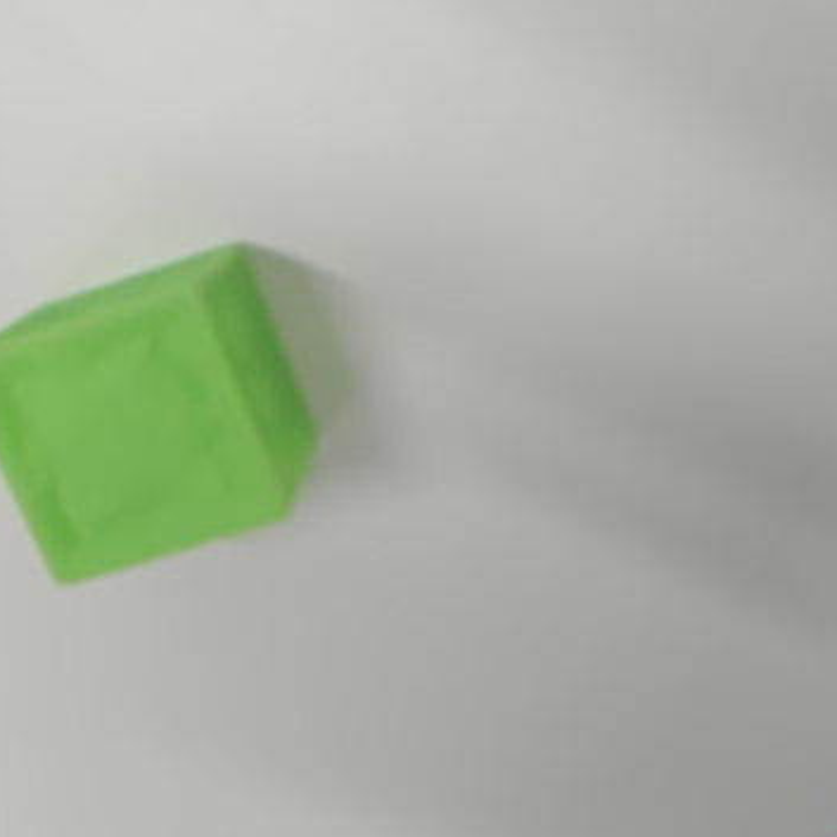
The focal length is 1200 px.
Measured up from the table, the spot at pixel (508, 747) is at 0.0 cm.
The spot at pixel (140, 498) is 5.0 cm above the table.
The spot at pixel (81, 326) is 4.9 cm above the table.
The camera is 29.2 cm above the table.
